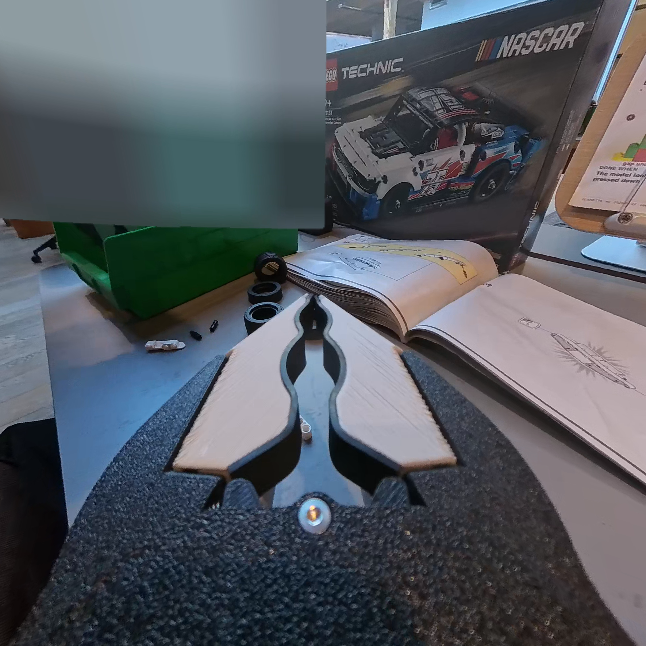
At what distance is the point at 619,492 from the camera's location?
6.78 inches

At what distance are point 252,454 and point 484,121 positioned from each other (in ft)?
1.461

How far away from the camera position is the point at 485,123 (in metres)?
0.356

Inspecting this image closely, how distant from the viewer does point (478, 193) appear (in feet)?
1.287

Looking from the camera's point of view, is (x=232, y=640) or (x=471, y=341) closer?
(x=232, y=640)

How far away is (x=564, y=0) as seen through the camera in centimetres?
27.1

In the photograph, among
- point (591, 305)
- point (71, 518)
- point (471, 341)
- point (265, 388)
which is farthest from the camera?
point (591, 305)

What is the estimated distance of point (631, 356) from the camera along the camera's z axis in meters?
0.258

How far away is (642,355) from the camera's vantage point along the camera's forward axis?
258 mm

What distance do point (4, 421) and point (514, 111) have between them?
1741 mm

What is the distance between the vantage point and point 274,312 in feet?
1.068

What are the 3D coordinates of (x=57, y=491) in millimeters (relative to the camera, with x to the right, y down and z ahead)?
(-274, 174, 294)

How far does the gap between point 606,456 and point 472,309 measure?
158 mm

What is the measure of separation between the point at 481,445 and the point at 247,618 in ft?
0.187

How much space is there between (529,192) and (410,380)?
0.377 meters

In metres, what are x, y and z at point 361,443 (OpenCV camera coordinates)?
(0.009, 0.028, 0.068)

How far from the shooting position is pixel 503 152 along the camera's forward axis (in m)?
0.353

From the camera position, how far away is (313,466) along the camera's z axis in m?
0.192

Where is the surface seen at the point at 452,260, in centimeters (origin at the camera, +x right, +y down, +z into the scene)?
(15.4, -7.4, 35.7)

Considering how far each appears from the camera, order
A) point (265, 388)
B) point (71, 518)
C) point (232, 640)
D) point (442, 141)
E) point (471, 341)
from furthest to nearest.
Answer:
point (442, 141) → point (471, 341) → point (71, 518) → point (265, 388) → point (232, 640)

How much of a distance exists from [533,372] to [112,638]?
0.281 metres

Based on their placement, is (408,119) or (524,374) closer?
(524,374)

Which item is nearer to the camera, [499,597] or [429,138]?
[499,597]
